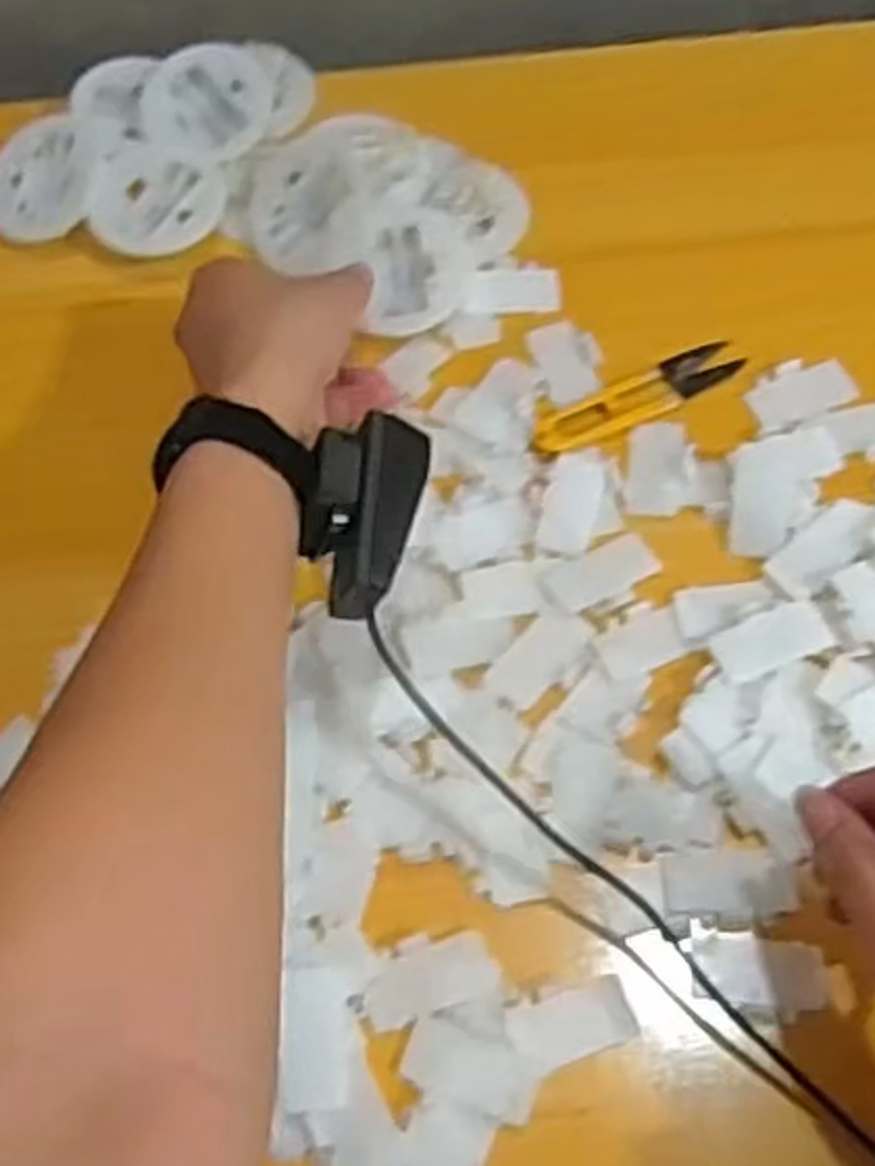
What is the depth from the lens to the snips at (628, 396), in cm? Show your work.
Edges: (533, 450), (741, 354)
Real size across the view ≈ 10.4 cm
Size in the image = √((741 − 533)² + (450 − 354)²) = 229 px
Focal length ≈ 1240 px
Depth = focal length × real size ÷ size in the image = 1240 × 10.4 ÷ 229 = 56.3 cm
